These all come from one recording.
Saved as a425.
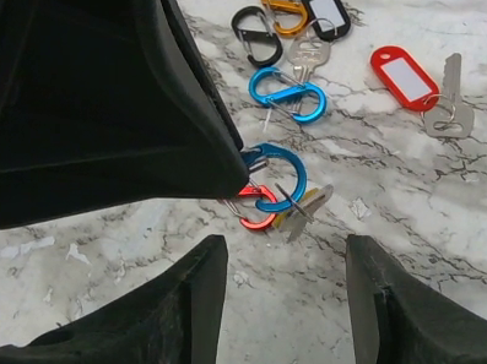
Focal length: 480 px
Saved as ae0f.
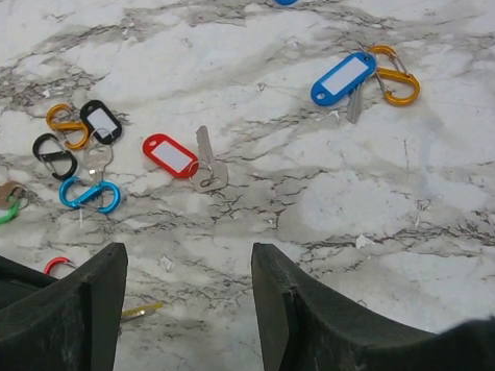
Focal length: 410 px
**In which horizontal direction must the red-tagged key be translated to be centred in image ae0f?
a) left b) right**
b

